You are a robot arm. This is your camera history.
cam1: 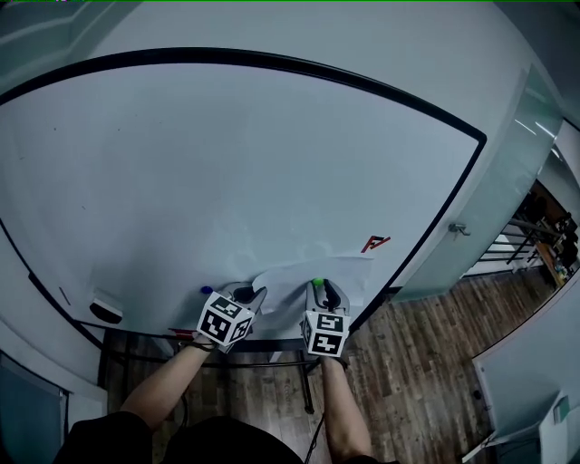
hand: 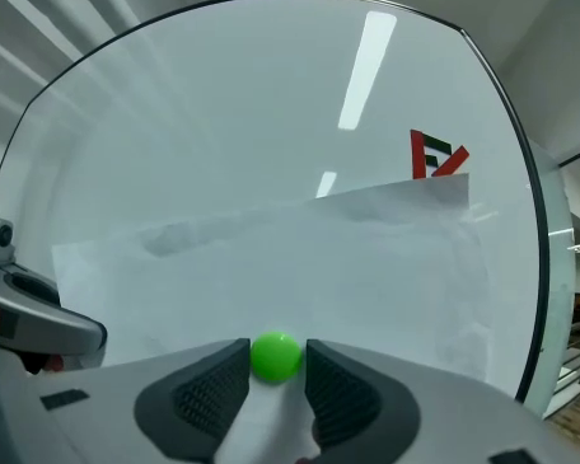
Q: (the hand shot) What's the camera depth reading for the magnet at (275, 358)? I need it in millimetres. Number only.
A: 105
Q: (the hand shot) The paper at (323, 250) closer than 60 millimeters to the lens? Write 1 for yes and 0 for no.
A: 0
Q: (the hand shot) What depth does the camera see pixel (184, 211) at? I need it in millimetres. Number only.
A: 121
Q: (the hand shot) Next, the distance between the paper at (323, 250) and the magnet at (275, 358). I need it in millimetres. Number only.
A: 73
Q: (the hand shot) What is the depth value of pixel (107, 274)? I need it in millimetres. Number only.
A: 110
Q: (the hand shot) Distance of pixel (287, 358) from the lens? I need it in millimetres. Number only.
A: 107
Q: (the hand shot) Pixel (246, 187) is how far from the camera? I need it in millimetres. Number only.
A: 123
